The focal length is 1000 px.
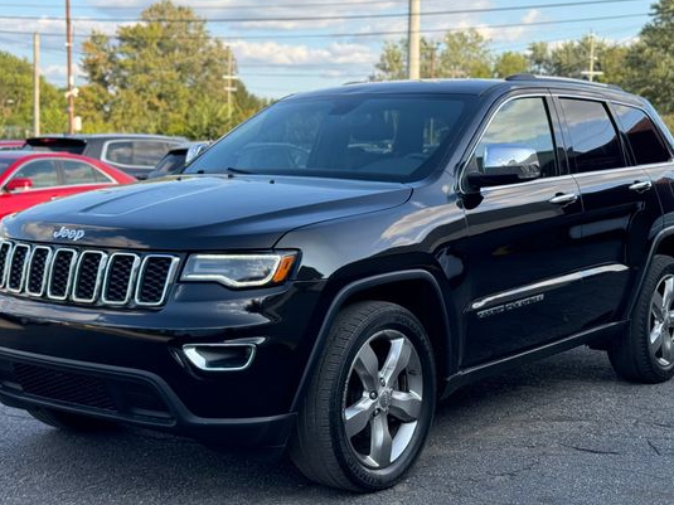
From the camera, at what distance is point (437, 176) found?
4.60 meters

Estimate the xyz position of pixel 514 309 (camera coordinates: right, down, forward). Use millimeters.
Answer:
(868, 277, 4898)

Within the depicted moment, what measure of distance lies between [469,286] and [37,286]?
1.89 metres

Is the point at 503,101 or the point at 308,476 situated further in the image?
the point at 503,101

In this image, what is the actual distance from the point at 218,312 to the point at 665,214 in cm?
361

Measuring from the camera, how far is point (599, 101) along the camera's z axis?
6024 mm

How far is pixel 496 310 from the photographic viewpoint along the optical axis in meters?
4.77

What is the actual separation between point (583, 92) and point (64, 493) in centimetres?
365

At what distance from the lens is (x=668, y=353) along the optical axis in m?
6.39

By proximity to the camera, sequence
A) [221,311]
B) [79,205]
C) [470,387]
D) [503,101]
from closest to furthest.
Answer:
[221,311]
[79,205]
[503,101]
[470,387]

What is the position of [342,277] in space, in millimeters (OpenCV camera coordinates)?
(20, 99, 3931)

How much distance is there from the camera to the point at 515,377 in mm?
6485

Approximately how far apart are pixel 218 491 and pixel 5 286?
1260 mm

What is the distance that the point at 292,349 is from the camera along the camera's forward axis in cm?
378

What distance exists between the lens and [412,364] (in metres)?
4.37

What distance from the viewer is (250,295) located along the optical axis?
3.71 meters

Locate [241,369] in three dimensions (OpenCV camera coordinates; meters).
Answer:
(-0.35, 0.43, 3.71)

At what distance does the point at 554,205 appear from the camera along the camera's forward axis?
17.0ft

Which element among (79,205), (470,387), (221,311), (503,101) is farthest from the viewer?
(470,387)

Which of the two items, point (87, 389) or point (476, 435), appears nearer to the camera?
point (87, 389)

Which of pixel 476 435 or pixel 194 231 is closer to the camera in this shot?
pixel 194 231

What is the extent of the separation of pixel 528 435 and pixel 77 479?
2.26 metres

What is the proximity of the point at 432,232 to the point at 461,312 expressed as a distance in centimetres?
43
